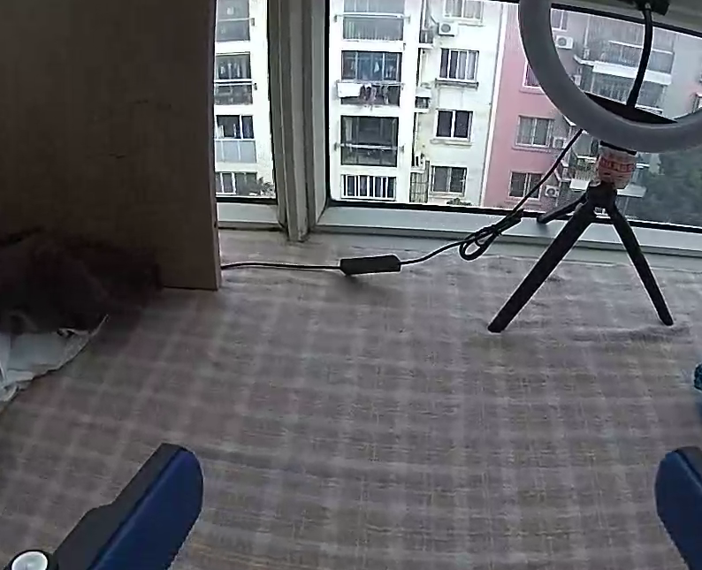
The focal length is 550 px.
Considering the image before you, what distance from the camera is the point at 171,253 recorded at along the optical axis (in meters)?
0.580

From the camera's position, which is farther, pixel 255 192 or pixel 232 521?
pixel 255 192

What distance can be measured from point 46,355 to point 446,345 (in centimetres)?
40.1

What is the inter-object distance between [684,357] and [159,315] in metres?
0.553

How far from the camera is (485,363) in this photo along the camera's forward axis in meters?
0.487

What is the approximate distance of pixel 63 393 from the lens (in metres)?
0.460

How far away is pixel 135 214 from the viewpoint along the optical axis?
0.568m

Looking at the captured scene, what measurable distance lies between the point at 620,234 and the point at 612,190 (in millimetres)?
56

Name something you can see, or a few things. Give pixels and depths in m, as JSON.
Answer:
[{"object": "tripod", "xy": [646, 54], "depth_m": 0.405}]

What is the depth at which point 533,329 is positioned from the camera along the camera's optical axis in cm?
52.5

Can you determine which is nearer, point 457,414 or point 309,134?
point 457,414

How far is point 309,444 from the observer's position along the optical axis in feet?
1.374

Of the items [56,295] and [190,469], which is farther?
[56,295]

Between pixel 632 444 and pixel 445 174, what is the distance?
1.322 feet

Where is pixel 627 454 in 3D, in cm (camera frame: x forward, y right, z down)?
(38.9, 22.4, 14.2)

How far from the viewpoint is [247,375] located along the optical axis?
1.592 ft

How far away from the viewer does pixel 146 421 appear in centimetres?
43.8

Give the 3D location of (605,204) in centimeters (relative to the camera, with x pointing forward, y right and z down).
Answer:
(48.3, 24.6, -8.0)
